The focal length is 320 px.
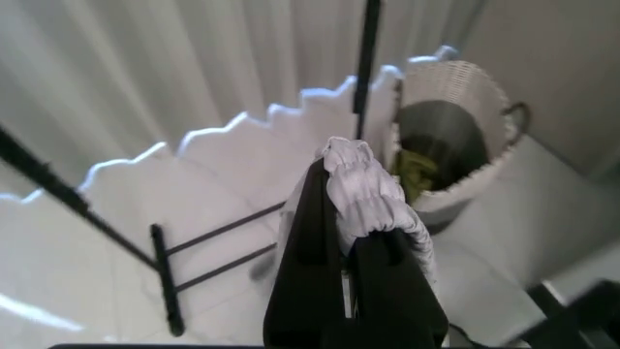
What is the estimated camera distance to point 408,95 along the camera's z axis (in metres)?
1.001

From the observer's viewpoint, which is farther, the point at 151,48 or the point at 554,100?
the point at 554,100

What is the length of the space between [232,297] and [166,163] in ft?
2.184

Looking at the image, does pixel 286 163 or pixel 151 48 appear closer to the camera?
pixel 151 48

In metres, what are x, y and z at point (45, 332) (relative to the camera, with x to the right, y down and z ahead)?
(-0.821, 0.484, 0.970)

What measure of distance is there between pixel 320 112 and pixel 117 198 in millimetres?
940

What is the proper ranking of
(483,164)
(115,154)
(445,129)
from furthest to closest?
(115,154) → (445,129) → (483,164)

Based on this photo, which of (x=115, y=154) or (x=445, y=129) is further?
(x=115, y=154)

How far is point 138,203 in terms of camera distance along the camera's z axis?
1.238 meters

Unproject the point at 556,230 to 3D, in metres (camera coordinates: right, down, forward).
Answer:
(0.887, 0.191, 1.113)

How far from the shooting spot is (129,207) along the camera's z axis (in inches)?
48.23

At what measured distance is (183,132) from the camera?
137.0 centimetres

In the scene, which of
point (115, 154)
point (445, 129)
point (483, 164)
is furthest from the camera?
point (115, 154)

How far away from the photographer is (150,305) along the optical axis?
3.318 ft

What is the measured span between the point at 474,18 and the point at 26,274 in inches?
81.53

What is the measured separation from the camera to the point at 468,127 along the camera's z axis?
3.422 ft

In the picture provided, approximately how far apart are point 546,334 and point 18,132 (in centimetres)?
151.3

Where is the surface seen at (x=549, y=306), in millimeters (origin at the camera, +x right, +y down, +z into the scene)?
(721, 389, 931)

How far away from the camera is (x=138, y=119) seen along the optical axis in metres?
1.245

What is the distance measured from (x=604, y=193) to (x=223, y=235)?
1.448 meters

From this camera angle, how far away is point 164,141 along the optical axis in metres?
1.300

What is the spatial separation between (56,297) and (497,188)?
5.309 feet

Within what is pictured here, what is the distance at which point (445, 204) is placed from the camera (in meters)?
0.794
